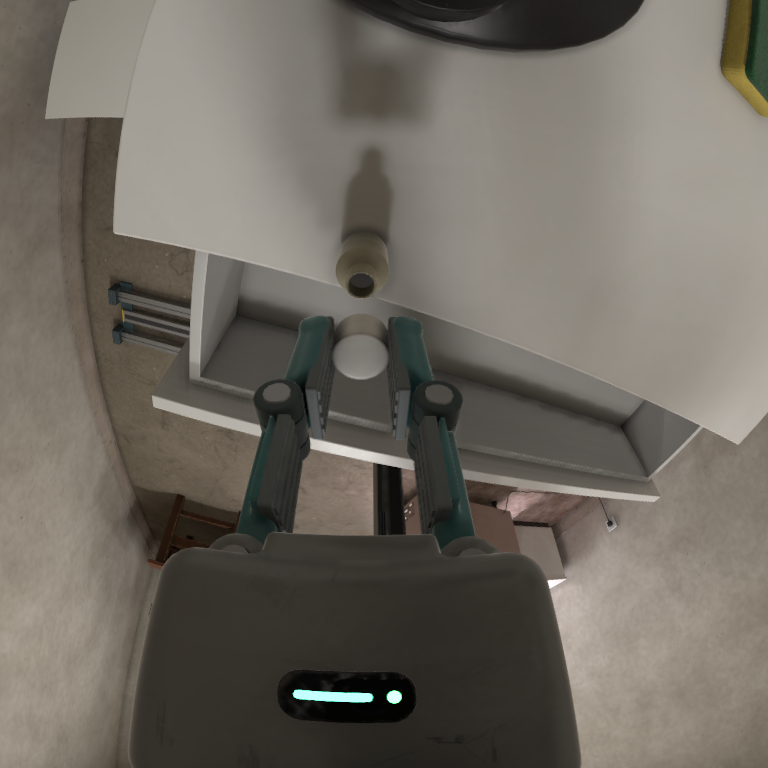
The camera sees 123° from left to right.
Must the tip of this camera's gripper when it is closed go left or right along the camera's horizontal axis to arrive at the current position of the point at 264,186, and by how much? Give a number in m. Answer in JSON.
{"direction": "left", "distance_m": 0.057}

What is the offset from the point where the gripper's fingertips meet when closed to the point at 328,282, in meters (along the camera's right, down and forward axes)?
(-0.025, -0.054, 0.076)

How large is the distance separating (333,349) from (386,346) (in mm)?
20

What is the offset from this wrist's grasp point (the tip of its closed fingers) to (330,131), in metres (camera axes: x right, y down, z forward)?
(-0.019, -0.124, 0.017)

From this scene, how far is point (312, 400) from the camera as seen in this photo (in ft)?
0.357

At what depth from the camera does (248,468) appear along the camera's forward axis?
74.16 inches

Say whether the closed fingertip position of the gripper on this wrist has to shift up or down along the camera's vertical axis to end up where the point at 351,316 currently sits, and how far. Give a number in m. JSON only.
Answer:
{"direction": "up", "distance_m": 0.019}

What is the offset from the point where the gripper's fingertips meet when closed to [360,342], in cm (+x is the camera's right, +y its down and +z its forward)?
(0.0, -0.7, -0.4)

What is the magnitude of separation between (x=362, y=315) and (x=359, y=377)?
0.97 inches

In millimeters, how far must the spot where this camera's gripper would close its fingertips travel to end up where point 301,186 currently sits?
113

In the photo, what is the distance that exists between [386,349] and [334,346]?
0.020 m

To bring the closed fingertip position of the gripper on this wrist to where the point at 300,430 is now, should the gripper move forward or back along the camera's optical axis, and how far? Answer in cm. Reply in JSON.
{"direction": "back", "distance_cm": 3.0}

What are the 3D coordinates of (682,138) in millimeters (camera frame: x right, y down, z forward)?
(196, -161, 136)

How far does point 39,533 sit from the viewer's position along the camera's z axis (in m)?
0.958

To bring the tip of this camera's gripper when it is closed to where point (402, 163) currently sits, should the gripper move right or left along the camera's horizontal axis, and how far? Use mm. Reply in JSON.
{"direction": "right", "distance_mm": 19}

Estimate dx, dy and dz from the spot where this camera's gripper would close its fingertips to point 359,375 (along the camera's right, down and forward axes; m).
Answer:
(-0.001, 0.005, 0.006)

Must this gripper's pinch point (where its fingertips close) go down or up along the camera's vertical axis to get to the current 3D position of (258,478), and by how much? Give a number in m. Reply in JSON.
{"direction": "down", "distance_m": 0.031}

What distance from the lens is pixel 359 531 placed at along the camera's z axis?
237.9 centimetres

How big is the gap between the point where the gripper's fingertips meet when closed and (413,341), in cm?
2.3

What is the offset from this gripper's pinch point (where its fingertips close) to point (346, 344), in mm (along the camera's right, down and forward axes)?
(-5, -7, -4)
